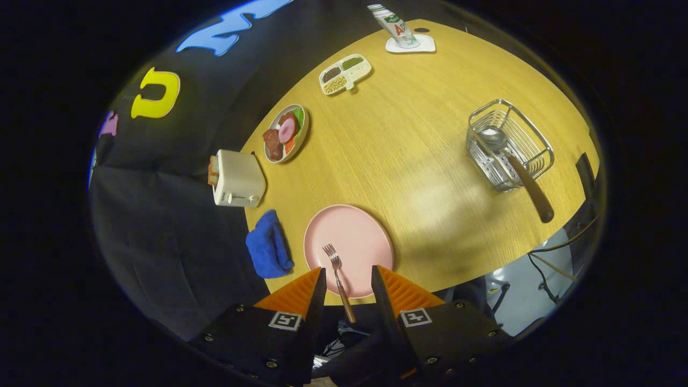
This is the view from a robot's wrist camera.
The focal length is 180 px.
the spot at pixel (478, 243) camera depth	8.2 in
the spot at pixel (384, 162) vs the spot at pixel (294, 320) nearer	The spot at pixel (294, 320)
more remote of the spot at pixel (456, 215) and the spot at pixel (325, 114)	The spot at pixel (325, 114)
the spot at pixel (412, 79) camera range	10.6 in
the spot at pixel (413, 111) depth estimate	10.8 in
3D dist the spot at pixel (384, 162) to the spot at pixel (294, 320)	11.7 in
